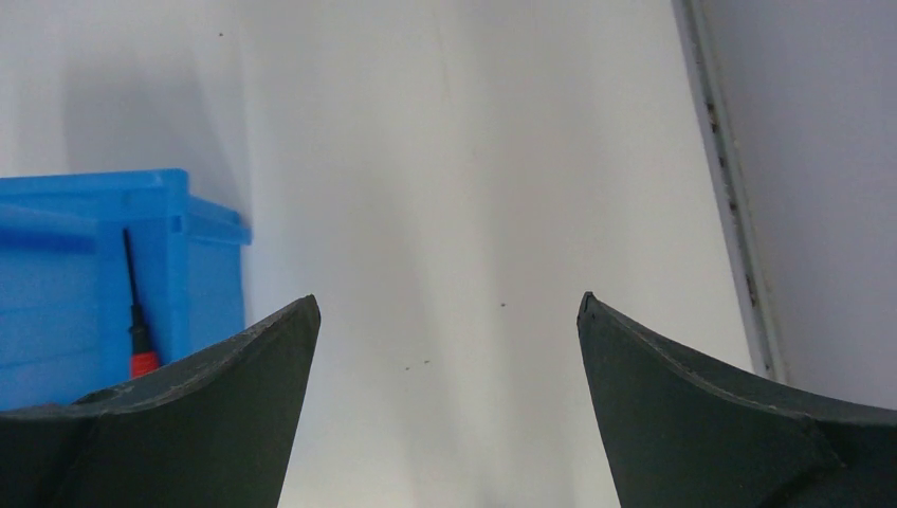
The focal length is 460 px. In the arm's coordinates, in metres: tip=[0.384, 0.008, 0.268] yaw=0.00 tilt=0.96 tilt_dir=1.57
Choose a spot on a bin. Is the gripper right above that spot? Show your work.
Bin: at (74, 265)
Going straight down, the gripper lands at: (451, 293)
Error right in the picture ≈ -0.312 m
Error up in the picture ≈ 0.024 m
Picture right, in the arm's axes = (cos(yaw), sin(yaw)) = (cos(0.00), sin(0.00)) = (1.000, 0.000)
Picture up, in the arm's axes = (-sin(yaw), cos(yaw)) = (0.000, 1.000)
Move = error right * picture right + error up * picture up = -0.312 * (1.000, 0.000) + 0.024 * (0.000, 1.000) = (-0.312, 0.024) m
New position = tip + move = (0.384, 0.008) + (-0.312, 0.024) = (0.072, 0.032) m
Distance to move = sqrt((-0.312)^2 + 0.024^2) = 0.313 m
Lined up (within 0.02 m)? 0.313 >= 0.02, so no
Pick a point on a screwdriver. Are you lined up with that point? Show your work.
Screwdriver: at (134, 312)
Going straight down, the gripper lands at: (451, 293)
Error right in the picture ≈ -0.277 m
Error up in the picture ≈ -0.016 m
Picture right, in the arm's axes = (cos(yaw), sin(yaw)) = (cos(0.00), sin(0.00)) = (1.000, 0.000)
Picture up, in the arm's axes = (-sin(yaw), cos(yaw)) = (0.000, 1.000)
Move = error right * picture right + error up * picture up = -0.277 * (1.000, 0.000) + (-0.016) * (0.000, 1.000) = (-0.277, -0.016) m
New position = tip + move = (0.384, 0.008) + (-0.277, -0.016) = (0.107, -0.008) m
Distance to move = sqrt((-0.277)^2 + (-0.016)^2) = 0.277 m
Lined up (within 0.02 m)? 0.277 >= 0.02, so no
